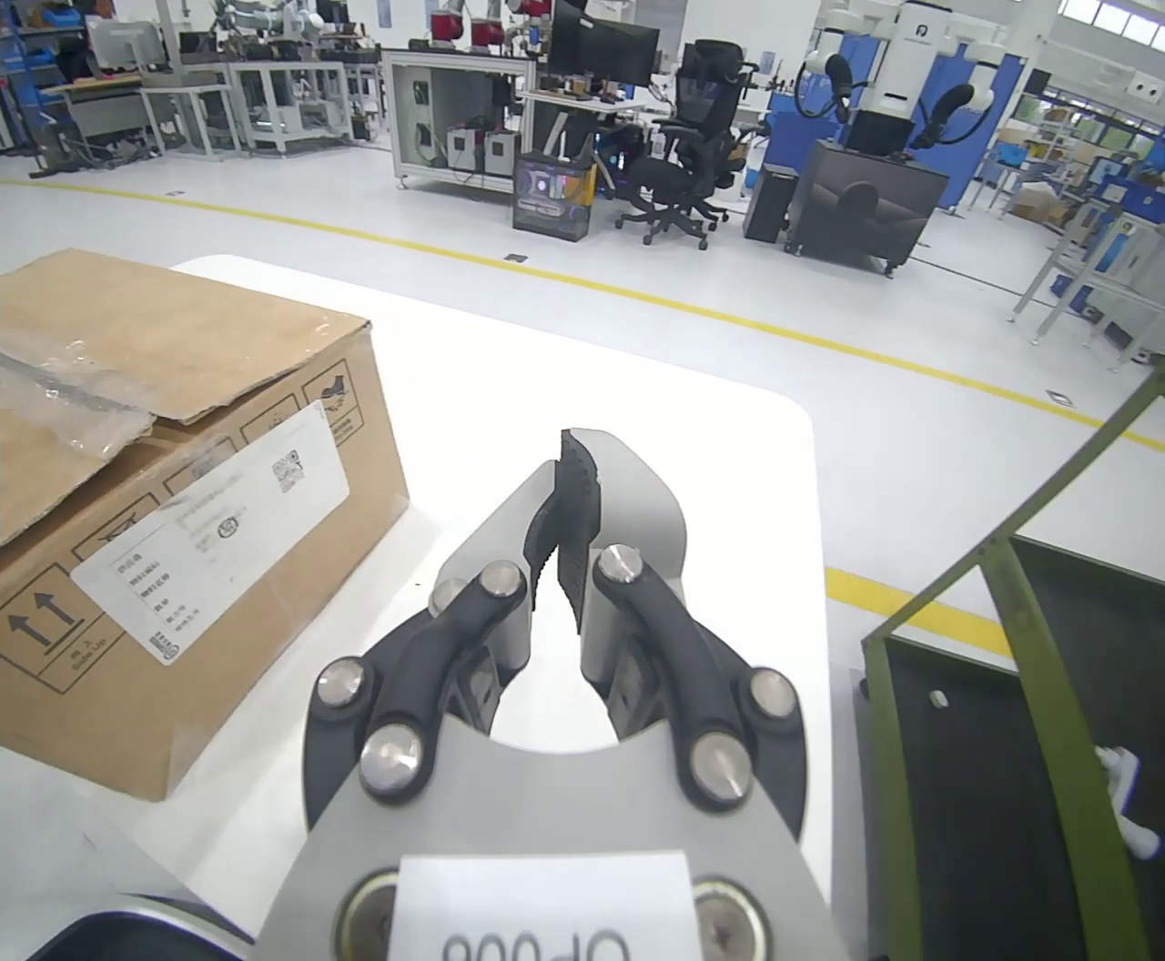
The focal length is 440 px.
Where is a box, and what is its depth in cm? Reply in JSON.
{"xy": [176, 511], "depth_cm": 18.4}
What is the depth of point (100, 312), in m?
0.23
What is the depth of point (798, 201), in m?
3.00
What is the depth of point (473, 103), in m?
3.21
